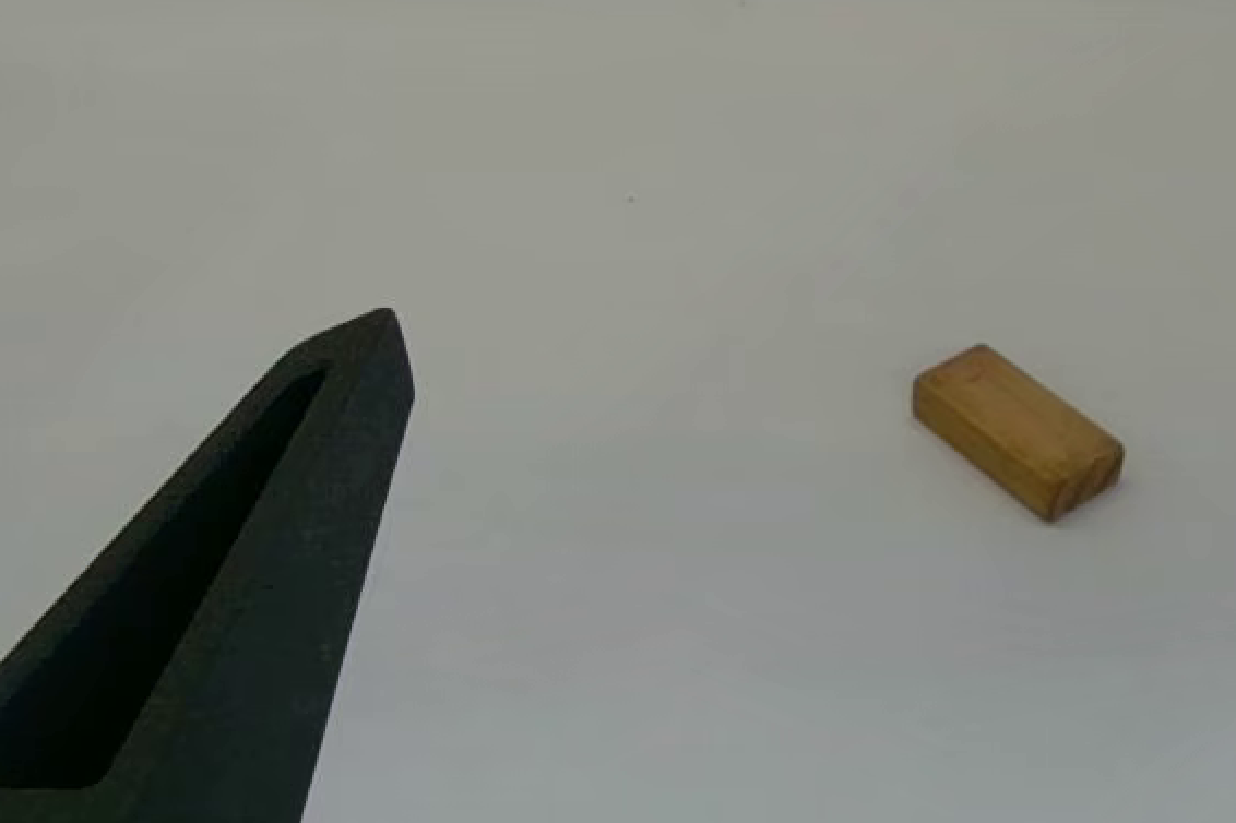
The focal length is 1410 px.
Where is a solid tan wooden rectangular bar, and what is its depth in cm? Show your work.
Location: (1042, 450)
Edges: (931, 367), (1097, 492)
Apparent size = √((1097 - 931)² + (492 - 367)²) = 208 px
Actual size ≈ 6.2 cm
Distance = focal length × actual size / apparent size = 1410 × 6.2 / 208 = 42.0 cm
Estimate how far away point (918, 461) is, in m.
0.406
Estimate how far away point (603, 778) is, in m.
0.323
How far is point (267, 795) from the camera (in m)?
0.089
